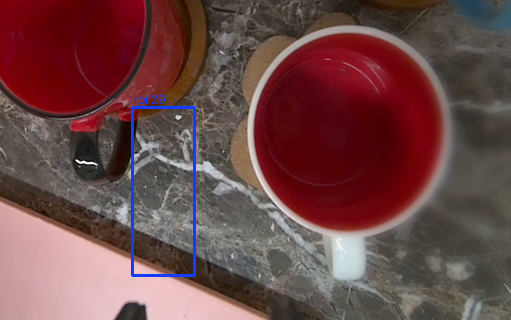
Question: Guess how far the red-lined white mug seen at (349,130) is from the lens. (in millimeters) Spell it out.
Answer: Two hundred forty-two millimetres

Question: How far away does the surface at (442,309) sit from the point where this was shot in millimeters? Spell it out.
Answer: Two hundred sixty-six millimetres

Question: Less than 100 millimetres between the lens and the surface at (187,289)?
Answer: No

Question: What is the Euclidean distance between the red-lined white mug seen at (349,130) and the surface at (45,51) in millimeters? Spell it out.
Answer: One hundred ninety-one millimetres

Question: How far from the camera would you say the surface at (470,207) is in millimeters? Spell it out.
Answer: Two hundred fifty-seven millimetres

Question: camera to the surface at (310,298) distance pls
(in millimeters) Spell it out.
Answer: Two hundred sixty-nine millimetres

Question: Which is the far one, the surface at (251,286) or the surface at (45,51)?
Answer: The surface at (251,286)

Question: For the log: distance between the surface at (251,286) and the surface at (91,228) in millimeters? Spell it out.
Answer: One hundred twenty-one millimetres

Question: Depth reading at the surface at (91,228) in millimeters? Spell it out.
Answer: Two hundred seventy millimetres

